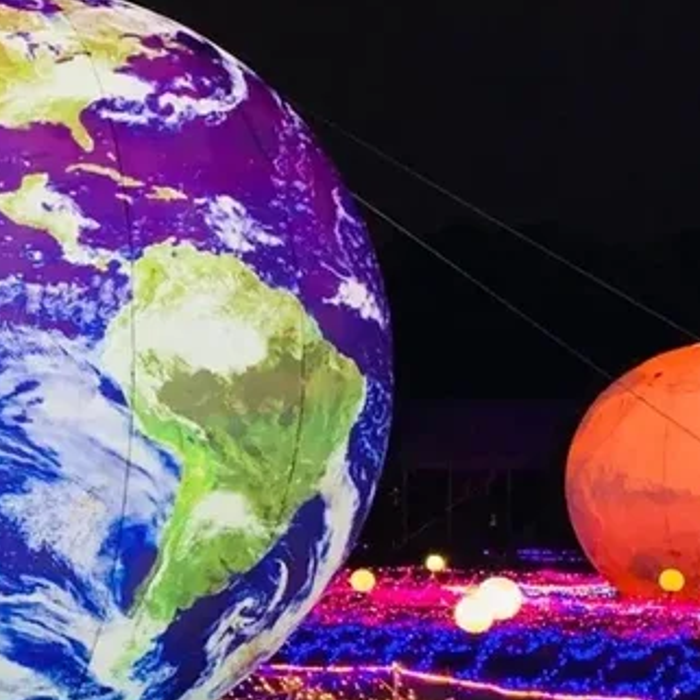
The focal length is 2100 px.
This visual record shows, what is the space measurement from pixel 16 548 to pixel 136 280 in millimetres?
1128

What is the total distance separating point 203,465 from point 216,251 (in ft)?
2.77

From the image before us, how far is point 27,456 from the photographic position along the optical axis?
793 centimetres

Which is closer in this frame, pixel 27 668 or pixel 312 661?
pixel 27 668

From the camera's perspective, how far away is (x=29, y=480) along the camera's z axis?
793 centimetres

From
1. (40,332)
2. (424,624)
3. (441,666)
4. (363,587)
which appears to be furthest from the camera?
(363,587)

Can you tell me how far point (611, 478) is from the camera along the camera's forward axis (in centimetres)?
2057

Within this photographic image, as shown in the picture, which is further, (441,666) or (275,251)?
(441,666)

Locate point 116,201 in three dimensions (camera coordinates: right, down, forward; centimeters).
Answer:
(-90, -57, 812)

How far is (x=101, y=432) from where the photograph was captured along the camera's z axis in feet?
26.2

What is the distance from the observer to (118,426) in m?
8.00

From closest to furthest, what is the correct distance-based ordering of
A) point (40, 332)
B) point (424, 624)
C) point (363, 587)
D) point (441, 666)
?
point (40, 332), point (441, 666), point (424, 624), point (363, 587)

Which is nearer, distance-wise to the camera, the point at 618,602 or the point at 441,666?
the point at 441,666

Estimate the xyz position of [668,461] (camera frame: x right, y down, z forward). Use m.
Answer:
(2.99, 1.05, 19.97)

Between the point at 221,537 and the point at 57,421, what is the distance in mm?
877

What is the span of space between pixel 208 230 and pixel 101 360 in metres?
0.71

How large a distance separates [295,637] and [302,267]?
946cm

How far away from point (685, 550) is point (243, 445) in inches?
491

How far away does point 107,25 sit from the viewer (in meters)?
8.71

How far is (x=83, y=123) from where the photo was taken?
27.0 ft

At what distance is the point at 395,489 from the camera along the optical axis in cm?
3979

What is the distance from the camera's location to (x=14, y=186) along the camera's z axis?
317 inches

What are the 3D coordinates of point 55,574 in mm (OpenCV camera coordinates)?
(-1137, 868, 8062)
